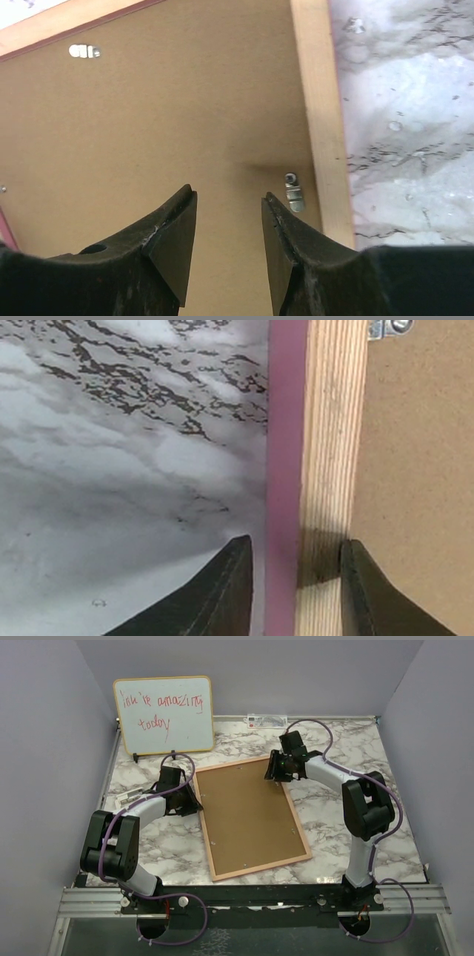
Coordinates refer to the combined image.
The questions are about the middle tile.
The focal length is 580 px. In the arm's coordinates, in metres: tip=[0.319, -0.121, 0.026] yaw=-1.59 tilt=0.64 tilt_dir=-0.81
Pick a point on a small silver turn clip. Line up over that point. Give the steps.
Small silver turn clip: pixel (390, 320)
Where the gripper would land: (295, 551)
Offset right in the picture ~ 0.030 m
Offset up in the picture ~ 0.056 m
Picture right, in the arm's axes = (cos(yaw), sin(yaw)) = (cos(-1.59), sin(-1.59)) = (-0.019, -1.000)
Picture up, in the arm's axes = (-sin(yaw), cos(yaw)) = (1.000, -0.019)
Move = offset right * picture right + offset up * picture up = 0.030 * (-0.019, -1.000) + 0.056 * (1.000, -0.019) = (0.055, -0.031) m
Target = tip + move = (0.319, -0.121) + (0.055, -0.031) = (0.374, -0.152) m
Distance to move = sqrt(0.055**2 + (-0.031)**2) = 0.063 m
Lined up to begin with (within 0.02 m)? 0.063 >= 0.02, so no
